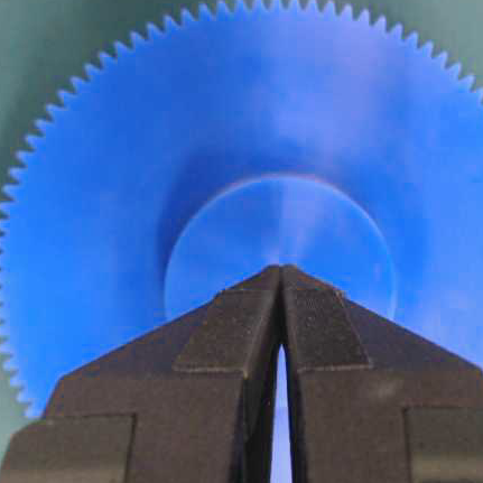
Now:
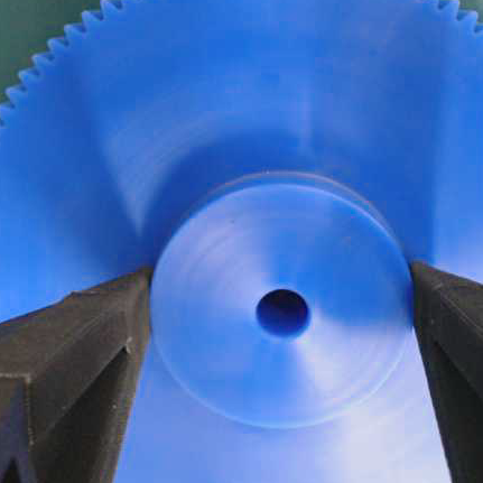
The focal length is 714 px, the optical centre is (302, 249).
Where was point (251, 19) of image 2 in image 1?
[267, 46]
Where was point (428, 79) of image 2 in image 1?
[408, 103]
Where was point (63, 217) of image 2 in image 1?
[93, 204]
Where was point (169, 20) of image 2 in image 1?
[201, 43]
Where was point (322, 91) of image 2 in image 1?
[321, 107]
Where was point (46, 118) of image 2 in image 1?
[90, 116]
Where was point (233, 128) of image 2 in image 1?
[247, 134]
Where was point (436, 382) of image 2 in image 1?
on the gripper
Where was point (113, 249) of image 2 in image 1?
[134, 234]
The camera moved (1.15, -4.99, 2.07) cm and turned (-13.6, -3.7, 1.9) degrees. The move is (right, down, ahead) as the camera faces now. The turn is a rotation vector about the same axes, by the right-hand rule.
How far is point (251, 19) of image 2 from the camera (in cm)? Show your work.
Match in image 1: (267, 46)
Lens distortion: small
Corrected for the turn = (267, 46) rotated by (13.6, 3.7, -1.9) degrees = (302, -153)
Parallax in y = -153 − 19 = -172 px
Pixels from centre = -153 − 249 = -402 px
Depth = (focal length × move down − pixels from centre × move ahead) ÷ parallax = (714 × (-4.99) − (-402) × 2.07) ÷ (-172) = (-3562.86 − (-832.14)) ÷ (-172) = -2730.72 ÷ (-172) = 15.9 cm
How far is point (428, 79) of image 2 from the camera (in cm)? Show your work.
Match in image 1: (408, 103)
Lens distortion: small
Corrected for the turn = (408, 103) rotated by (13.6, 3.7, -1.9) degrees = (458, -94)
Parallax in y = -94 − 79 = -173 px
Pixels from centre = -94 − 249 = -343 px
Depth = (focal length × move down − pixels from centre × move ahead) ÷ parallax = (714 × (-4.99) − (-343) × 2.07) ÷ (-173) = (-3562.86 − (-710.01)) ÷ (-173) = -2852.85 ÷ (-173) = 16.5 cm
